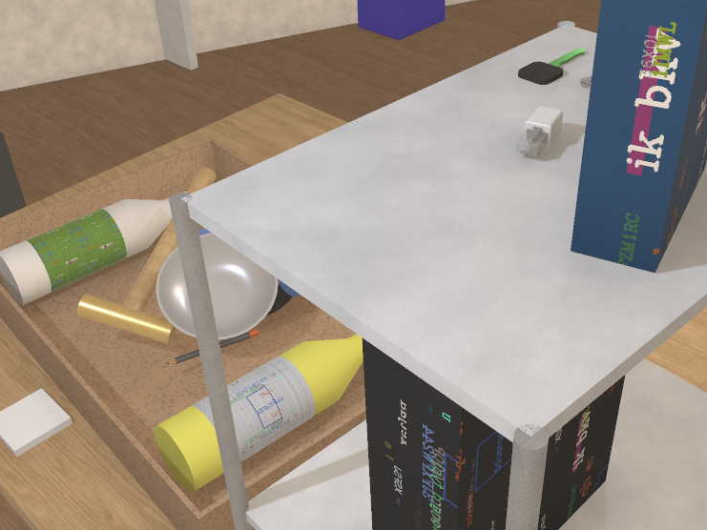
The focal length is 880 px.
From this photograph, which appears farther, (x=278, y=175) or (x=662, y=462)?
(x=662, y=462)

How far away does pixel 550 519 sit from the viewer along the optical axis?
1.731ft

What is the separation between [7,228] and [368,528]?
825 mm

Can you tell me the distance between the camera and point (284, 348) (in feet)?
3.49

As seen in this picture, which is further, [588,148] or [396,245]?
[396,245]

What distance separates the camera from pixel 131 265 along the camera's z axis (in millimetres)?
1219

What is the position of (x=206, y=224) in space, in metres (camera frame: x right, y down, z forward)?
(-0.071, -0.020, 0.423)

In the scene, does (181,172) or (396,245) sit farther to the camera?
(181,172)

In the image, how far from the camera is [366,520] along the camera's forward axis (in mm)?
560

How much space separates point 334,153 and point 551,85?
0.479 feet

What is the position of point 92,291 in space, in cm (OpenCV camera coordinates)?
(-35.0, 3.5, 117.5)

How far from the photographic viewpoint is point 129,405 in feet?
3.27

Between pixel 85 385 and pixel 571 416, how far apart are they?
2.335ft

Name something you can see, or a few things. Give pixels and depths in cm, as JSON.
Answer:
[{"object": "pencil", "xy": [222, 345], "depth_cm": 104.8}, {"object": "bowl", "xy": [228, 287], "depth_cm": 105.6}, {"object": "tile", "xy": [29, 421], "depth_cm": 97.6}, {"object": "bottle", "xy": [260, 407], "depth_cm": 89.3}]

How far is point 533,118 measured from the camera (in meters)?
0.45

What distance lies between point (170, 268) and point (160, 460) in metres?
0.23

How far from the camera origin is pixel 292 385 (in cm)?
91.4

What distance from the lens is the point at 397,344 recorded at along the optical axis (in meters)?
0.34
